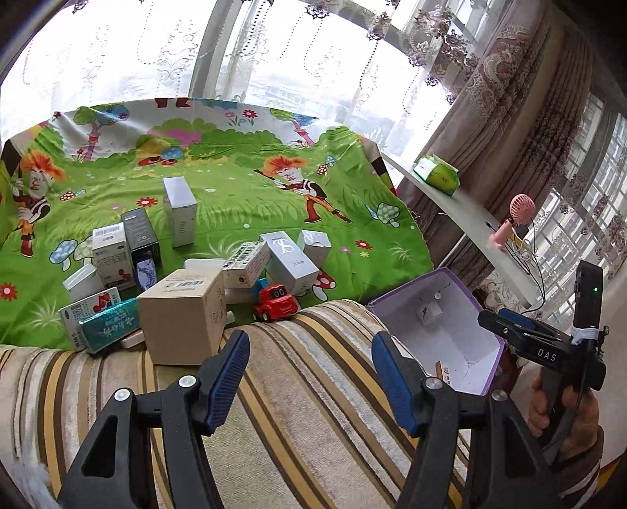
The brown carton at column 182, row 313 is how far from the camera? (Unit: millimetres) The camera is 138 mm from the brown carton at column 182, row 313.
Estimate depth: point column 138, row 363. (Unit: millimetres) Its depth is about 138 mm.
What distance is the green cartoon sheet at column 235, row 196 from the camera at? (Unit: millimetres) Its depth is about 425 mm.
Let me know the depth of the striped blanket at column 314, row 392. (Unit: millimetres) It's roughly 151 mm from the lens.
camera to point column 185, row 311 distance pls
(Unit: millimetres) Looks like 138 mm.
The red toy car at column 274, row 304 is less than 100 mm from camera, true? no
